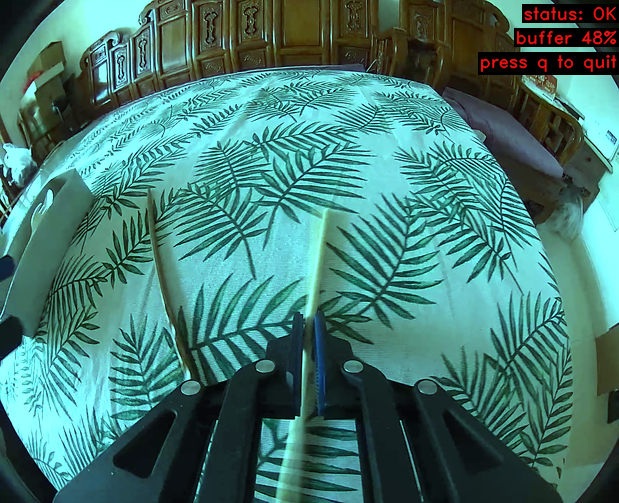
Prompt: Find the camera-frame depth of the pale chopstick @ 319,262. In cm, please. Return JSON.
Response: {"result_cm": 15.1}

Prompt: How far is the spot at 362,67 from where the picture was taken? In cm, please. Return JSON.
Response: {"result_cm": 77.4}

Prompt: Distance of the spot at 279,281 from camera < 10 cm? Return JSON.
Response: {"result": false}

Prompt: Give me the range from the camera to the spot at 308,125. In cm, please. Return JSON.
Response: {"result_cm": 24.9}

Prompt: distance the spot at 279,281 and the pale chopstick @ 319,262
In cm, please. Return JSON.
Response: {"result_cm": 2.8}

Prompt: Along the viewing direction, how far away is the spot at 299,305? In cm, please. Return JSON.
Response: {"result_cm": 13.6}

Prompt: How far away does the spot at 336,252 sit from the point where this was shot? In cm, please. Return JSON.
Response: {"result_cm": 15.5}

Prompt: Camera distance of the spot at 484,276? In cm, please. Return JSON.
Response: {"result_cm": 14.1}

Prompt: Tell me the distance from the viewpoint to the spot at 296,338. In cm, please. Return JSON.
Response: {"result_cm": 9.9}

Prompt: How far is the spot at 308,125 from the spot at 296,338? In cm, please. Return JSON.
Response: {"result_cm": 24.5}

